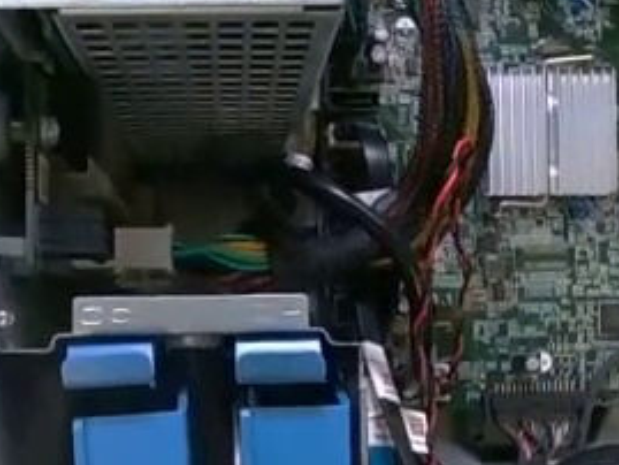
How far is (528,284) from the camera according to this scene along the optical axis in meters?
0.314

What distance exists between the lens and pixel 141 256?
0.219m

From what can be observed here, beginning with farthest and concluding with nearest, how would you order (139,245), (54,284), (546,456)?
(546,456) > (139,245) > (54,284)

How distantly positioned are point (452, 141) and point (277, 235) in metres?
0.054

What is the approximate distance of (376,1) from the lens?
0.311 m

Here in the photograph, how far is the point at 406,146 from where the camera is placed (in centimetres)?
31.0

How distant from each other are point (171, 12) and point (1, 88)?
0.036 meters

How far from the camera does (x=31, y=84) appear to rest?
7.32 inches

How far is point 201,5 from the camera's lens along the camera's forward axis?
0.546 feet

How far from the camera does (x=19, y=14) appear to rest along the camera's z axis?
165 millimetres

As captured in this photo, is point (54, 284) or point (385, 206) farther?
point (385, 206)

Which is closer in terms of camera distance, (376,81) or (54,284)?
(54,284)

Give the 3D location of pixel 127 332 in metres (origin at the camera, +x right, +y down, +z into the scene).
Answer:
(-0.034, 0.019, 0.167)

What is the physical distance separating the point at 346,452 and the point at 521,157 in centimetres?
17.3

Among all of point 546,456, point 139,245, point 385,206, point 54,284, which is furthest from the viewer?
point 546,456

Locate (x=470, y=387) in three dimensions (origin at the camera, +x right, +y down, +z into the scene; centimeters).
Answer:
(5.4, 5.3, 30.8)

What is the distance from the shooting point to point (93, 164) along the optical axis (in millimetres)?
207

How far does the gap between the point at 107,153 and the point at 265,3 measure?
7.5cm

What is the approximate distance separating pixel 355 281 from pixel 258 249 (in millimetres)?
30

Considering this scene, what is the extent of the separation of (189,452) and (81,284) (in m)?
0.048

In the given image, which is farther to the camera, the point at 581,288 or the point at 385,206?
the point at 581,288

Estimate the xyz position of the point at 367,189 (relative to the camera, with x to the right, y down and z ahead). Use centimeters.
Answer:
(1.7, -1.2, 28.2)

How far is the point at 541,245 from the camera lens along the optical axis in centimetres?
31.6
